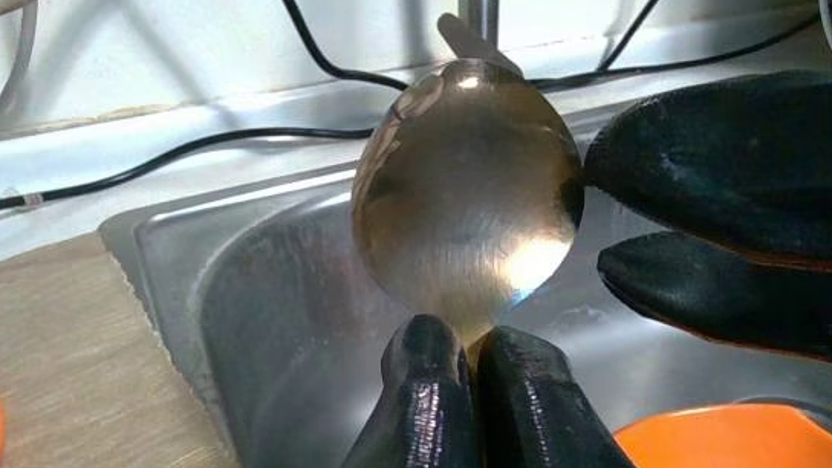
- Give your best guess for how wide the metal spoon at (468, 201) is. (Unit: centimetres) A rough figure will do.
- 5 centimetres
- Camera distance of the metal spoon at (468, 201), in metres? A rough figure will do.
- 0.11 metres
